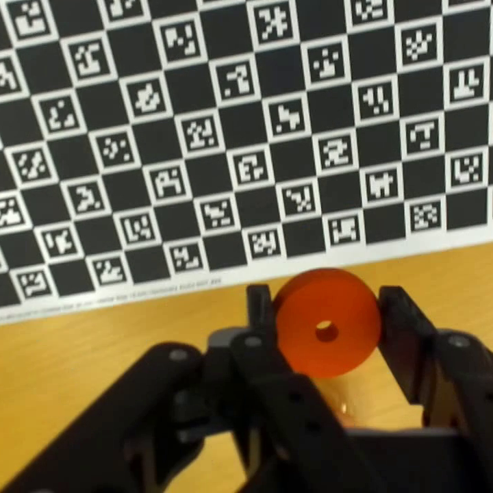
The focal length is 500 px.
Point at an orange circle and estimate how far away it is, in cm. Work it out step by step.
Pixel: (323, 304)
Edge pixels: (322, 269), (334, 377)
Apparent size = √((334 - 322)² + (377 - 269)²) = 109 px
Real size ≈ 3.7 cm
Depth = focal length · real size / apparent size = 500 · 3.7 / 109 = 17.0 cm
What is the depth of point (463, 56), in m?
0.218
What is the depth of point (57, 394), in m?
0.290
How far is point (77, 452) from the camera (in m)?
0.088
